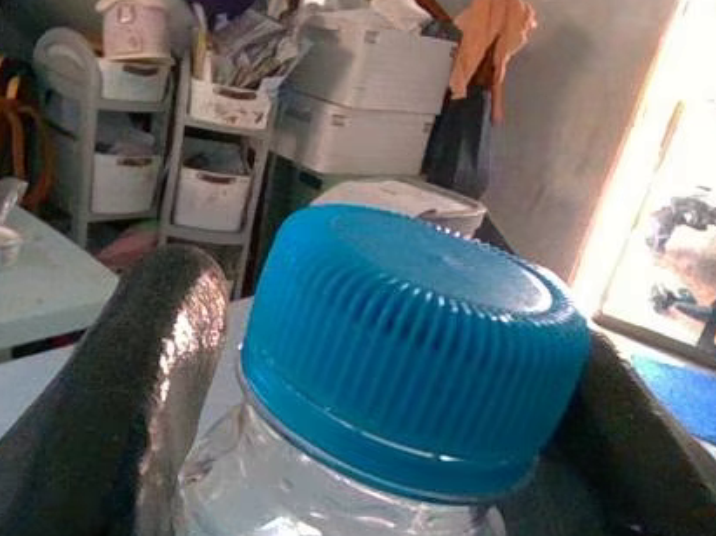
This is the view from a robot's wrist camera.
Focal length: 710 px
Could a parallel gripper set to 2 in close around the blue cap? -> yes
